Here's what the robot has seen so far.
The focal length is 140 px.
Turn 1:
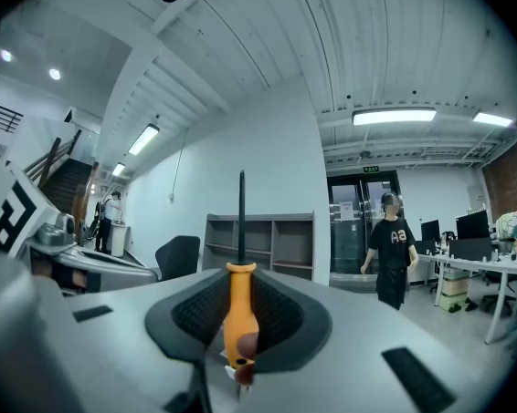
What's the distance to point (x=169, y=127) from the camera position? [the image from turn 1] approx. 2.01 m
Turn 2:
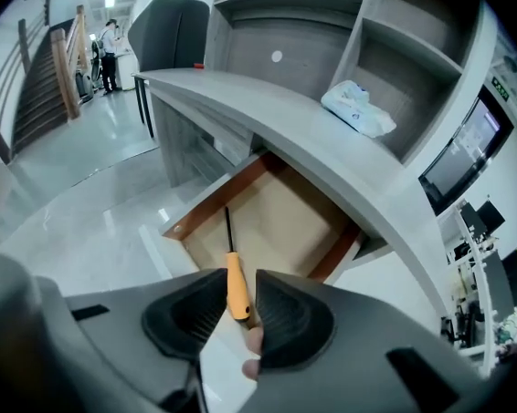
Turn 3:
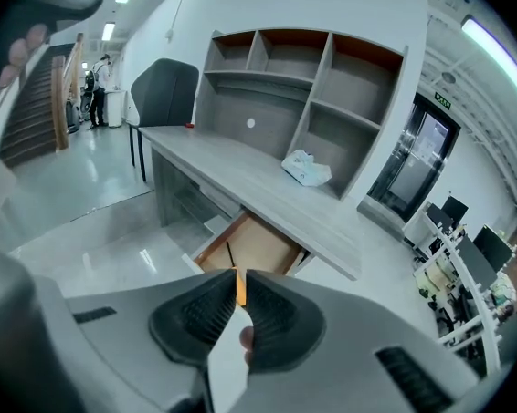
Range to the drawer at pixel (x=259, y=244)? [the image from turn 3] approx. 0.38 m
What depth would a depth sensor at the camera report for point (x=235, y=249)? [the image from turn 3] approx. 0.36 m
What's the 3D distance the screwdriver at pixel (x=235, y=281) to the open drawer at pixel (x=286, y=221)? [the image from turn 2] approx. 0.12 m
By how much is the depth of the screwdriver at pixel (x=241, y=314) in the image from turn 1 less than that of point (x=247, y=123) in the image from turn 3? 0.58 m
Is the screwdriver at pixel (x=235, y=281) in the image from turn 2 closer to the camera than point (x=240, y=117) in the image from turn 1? yep
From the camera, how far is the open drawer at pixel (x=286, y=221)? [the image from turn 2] approx. 0.22 m
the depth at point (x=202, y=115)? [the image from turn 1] approx. 1.84 m
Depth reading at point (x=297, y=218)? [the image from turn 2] approx. 0.23 m
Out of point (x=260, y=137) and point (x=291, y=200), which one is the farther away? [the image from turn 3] point (x=260, y=137)
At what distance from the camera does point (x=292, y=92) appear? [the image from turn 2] approx. 0.37 m
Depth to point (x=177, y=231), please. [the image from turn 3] approx. 0.94 m
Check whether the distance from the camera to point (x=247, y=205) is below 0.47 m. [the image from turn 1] nope
